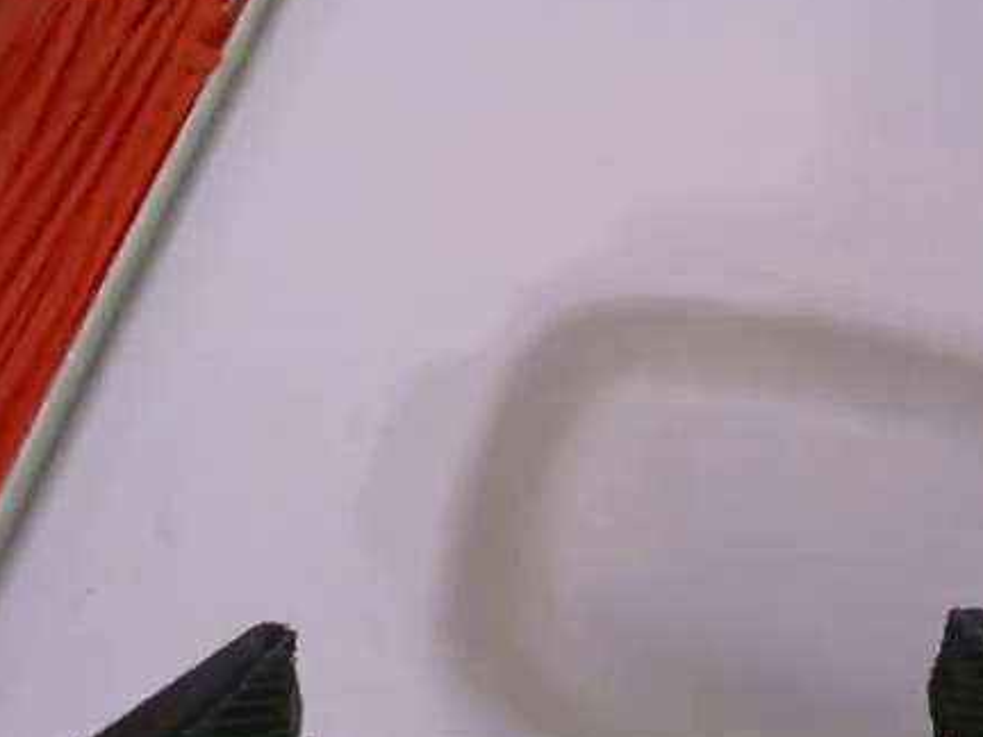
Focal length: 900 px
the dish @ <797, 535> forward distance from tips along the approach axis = 14.9 centimetres
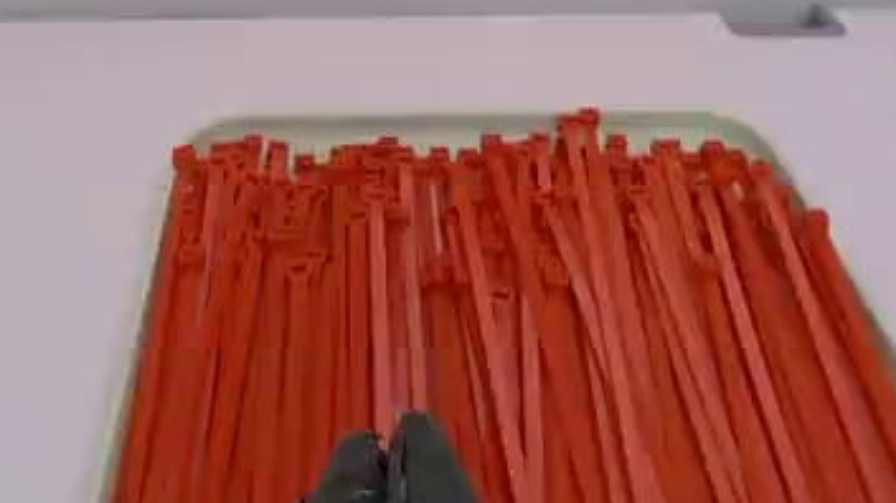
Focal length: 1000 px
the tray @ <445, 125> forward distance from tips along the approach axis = 33.9 centimetres
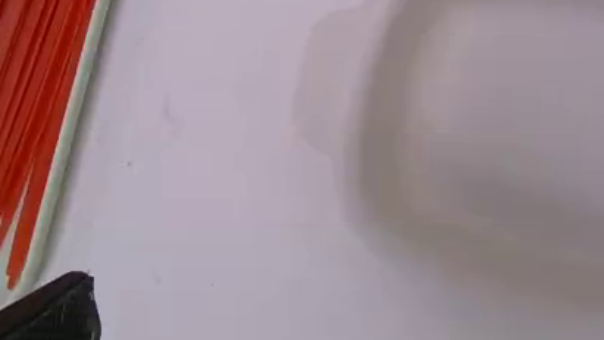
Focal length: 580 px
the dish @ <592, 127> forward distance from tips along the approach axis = 15.6 centimetres
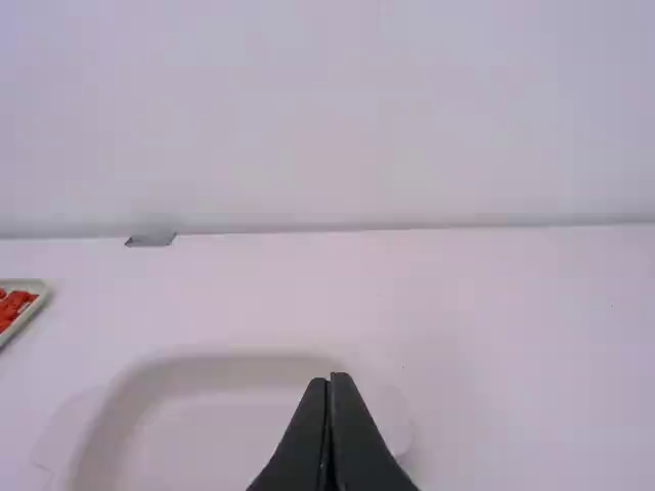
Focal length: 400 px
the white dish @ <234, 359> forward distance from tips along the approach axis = 18.8 centimetres
